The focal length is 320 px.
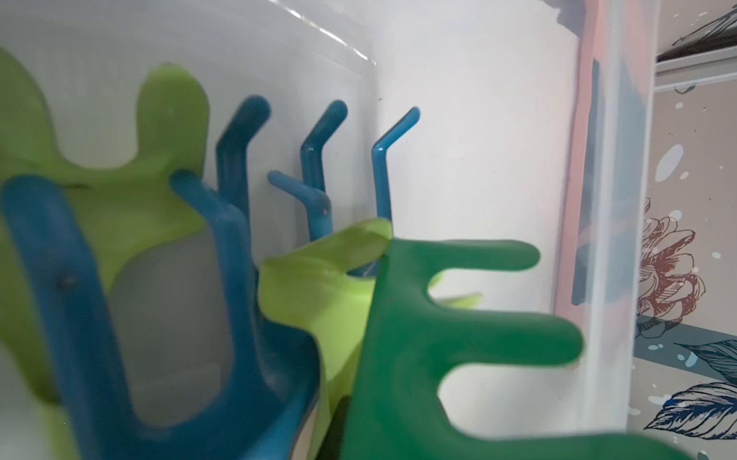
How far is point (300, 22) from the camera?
120mm

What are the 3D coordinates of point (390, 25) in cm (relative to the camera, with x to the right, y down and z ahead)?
(1.0, -8.8, 14.7)

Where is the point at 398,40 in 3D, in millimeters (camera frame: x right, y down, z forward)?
(15, -84, 151)

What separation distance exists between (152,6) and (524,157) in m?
0.242

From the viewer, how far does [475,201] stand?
206 mm

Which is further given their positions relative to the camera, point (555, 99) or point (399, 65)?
point (555, 99)

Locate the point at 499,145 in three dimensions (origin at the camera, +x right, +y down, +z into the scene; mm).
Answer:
(92, -56, 221)

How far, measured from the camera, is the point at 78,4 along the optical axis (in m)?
0.083

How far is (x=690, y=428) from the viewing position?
1.906 ft

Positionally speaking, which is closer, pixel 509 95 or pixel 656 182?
pixel 509 95

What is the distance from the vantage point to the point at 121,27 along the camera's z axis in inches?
3.47

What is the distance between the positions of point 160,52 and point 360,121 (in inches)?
2.84

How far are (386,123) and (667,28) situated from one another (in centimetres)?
56.2

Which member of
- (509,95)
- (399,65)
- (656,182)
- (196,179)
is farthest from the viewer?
(656,182)

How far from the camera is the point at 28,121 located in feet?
0.230

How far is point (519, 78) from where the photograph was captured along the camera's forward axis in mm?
233

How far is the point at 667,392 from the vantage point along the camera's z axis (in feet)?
1.967

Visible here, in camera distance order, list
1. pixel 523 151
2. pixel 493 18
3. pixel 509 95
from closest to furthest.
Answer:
pixel 493 18
pixel 509 95
pixel 523 151

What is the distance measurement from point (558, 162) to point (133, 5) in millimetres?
320

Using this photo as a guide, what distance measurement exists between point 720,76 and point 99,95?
0.786 m

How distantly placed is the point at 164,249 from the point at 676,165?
2.530 ft

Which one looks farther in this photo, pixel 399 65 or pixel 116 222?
pixel 399 65

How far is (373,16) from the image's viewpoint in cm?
14.1
